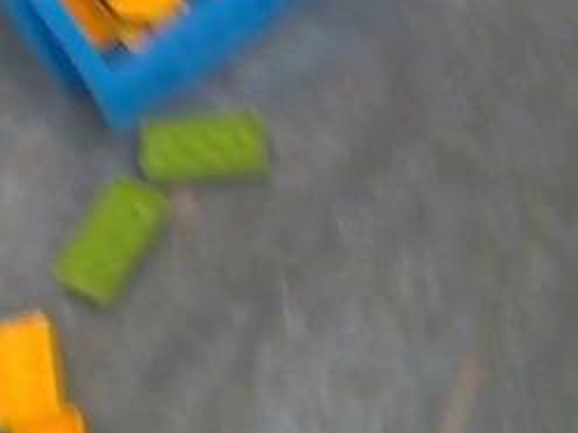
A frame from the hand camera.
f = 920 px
[request] Suppose the lens faces north horizontally: is the lime green brick at (122,224) more to the west or east of the image centre?
[reply] west
[request] If you pull the lime green brick at (122,224) toward the centre of the photo, on which side of it are you, right or left?
[reply] right
